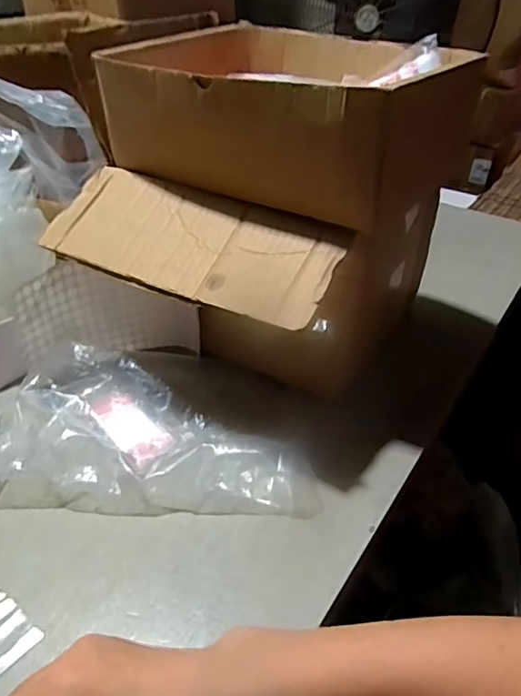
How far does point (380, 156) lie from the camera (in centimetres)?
38.2

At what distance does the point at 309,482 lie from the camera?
0.457 metres

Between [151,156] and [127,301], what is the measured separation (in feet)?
0.527

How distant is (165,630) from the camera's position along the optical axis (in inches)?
14.04

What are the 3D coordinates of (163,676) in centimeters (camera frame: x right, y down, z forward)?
(-5.0, 17.0, 25.8)

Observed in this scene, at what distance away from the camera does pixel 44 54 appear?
656 millimetres

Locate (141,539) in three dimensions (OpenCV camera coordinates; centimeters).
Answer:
(-9.6, 15.6, 41.4)

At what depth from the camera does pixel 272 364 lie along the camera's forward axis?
1.732 feet

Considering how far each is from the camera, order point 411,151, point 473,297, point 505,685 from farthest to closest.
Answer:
1. point 473,297
2. point 411,151
3. point 505,685

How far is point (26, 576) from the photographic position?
39.3 cm

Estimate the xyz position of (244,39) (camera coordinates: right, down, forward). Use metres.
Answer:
(-0.016, -0.334, 0.603)

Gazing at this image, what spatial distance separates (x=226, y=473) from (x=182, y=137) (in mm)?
293

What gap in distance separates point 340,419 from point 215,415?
12.8cm

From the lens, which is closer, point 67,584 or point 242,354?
point 67,584

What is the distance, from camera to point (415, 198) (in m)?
0.499

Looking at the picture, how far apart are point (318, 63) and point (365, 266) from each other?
27.4 centimetres

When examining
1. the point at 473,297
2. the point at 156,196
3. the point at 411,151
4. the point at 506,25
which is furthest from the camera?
the point at 506,25

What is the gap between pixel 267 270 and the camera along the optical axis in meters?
0.432

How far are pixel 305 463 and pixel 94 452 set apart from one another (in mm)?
191

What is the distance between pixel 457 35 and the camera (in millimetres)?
1962

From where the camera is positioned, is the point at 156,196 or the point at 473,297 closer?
the point at 156,196

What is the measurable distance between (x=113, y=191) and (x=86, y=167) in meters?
0.052

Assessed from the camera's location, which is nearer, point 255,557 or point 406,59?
point 255,557
